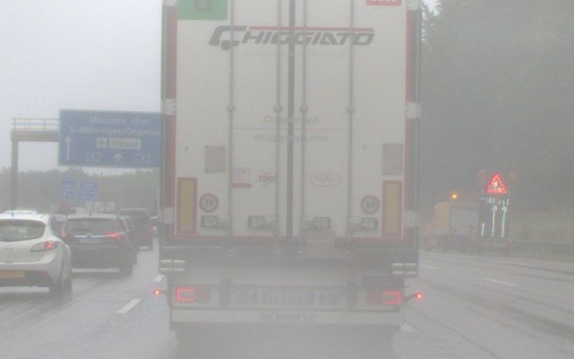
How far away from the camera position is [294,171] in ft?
81.8

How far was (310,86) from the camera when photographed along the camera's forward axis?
81.9 ft

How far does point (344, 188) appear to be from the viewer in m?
24.9

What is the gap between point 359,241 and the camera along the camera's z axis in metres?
24.9

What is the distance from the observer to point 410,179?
25.0 m

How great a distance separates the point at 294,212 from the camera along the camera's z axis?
2494 centimetres

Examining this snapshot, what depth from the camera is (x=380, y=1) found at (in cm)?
2494
